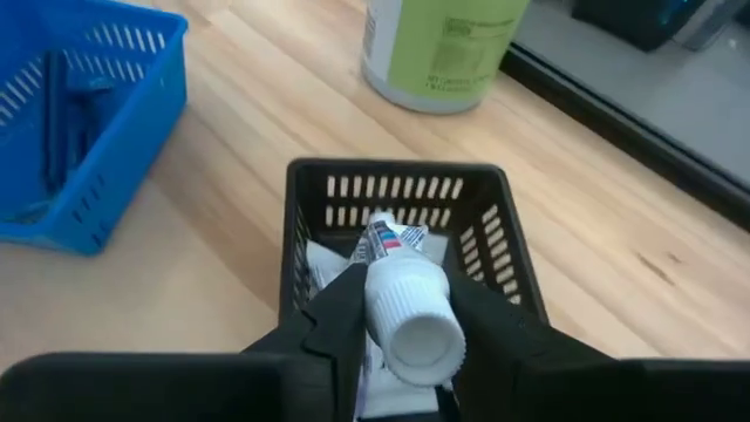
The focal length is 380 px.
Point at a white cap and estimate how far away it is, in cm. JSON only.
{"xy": [415, 328], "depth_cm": 7.6}
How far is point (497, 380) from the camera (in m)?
0.065
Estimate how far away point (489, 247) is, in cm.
20.0
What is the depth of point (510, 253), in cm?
18.3
